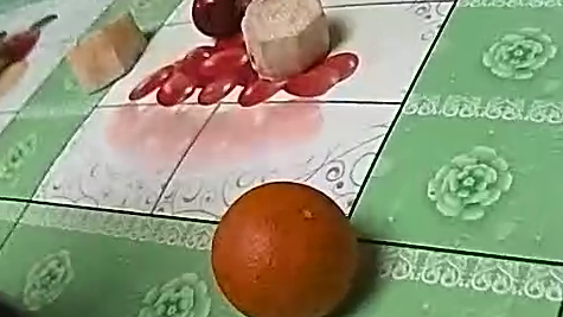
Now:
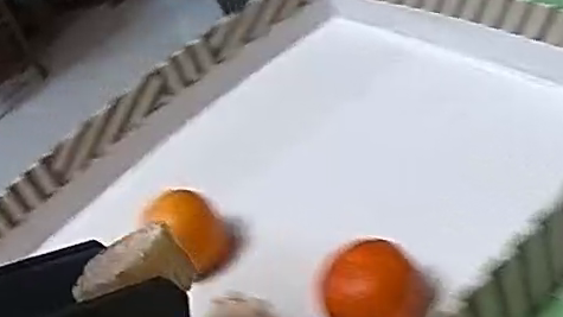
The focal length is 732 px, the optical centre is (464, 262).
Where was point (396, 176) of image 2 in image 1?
out of view
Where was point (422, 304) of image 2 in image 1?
out of view
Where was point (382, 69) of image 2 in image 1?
out of view
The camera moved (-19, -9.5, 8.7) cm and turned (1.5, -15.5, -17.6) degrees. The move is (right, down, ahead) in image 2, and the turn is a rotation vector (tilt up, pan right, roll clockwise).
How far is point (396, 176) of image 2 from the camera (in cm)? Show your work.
Same point in image 1: out of view, so can't triangulate
Depth by eye ≈ 28.7 cm
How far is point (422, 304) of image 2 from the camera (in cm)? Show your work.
Same point in image 1: out of view, so can't triangulate
Depth by eye ≈ 24.0 cm
